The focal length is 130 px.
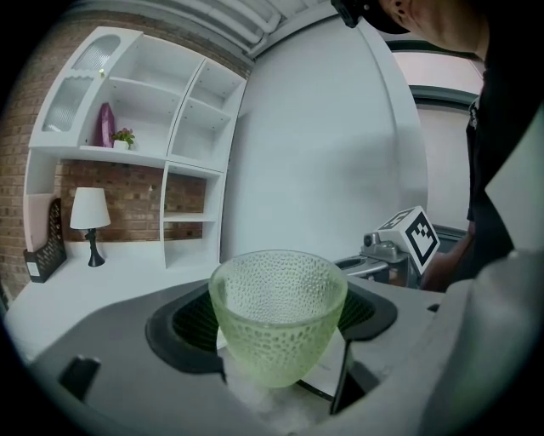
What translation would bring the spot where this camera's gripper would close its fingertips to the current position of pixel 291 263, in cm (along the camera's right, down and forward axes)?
(0.9, -0.9, 0.5)

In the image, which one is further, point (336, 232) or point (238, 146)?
point (238, 146)

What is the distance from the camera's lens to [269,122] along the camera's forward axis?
2.290ft

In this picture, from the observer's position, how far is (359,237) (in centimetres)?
41.9

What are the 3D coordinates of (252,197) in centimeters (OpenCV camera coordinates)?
(-12.8, -11.4, 77.6)

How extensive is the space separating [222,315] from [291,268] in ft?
0.235

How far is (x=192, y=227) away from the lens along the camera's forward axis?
81.7cm

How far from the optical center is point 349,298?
75 mm

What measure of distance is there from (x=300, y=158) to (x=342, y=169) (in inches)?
8.17

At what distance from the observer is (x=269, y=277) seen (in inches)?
4.57

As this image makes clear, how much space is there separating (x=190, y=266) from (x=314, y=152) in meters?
0.812

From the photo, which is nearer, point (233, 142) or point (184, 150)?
point (184, 150)

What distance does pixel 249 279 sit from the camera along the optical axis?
11.3 cm

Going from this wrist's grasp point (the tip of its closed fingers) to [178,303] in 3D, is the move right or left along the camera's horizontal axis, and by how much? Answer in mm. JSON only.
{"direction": "left", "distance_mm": 66}

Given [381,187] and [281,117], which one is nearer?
[381,187]

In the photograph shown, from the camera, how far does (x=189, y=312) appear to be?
2.38 inches

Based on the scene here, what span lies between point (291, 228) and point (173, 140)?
669mm

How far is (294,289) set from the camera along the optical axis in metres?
0.113

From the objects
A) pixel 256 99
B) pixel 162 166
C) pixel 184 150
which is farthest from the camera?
pixel 256 99

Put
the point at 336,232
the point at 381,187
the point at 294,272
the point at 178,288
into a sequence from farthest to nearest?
1. the point at 336,232
2. the point at 381,187
3. the point at 294,272
4. the point at 178,288

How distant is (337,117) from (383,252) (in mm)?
595

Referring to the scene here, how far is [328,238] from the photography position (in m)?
0.497

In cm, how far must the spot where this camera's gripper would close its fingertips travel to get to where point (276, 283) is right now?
1.4

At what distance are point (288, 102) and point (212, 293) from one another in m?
0.909

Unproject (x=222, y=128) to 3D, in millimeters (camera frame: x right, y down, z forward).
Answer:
(-317, -544, 669)

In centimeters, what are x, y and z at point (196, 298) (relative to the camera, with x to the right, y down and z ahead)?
(-5.1, 5.4, 6.9)

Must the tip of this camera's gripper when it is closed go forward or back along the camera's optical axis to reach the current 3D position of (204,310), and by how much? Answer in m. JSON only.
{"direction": "back", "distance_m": 0.035}
